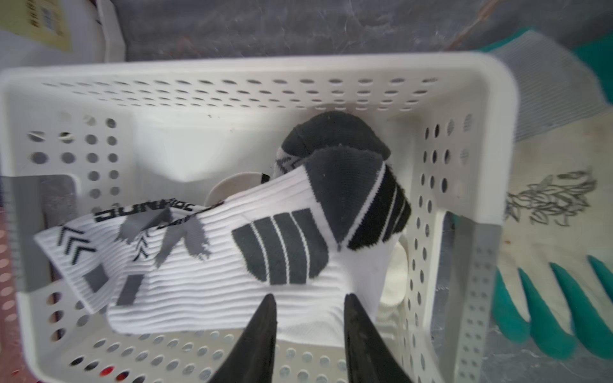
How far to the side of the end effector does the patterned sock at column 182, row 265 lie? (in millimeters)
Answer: 83 mm to the left
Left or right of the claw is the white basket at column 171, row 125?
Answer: left
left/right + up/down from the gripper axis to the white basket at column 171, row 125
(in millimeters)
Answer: 132 mm to the left and 45 mm up
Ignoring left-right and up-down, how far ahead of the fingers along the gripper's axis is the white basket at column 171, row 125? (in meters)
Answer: 0.144 m
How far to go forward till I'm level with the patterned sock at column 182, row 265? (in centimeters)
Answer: 4.1 cm
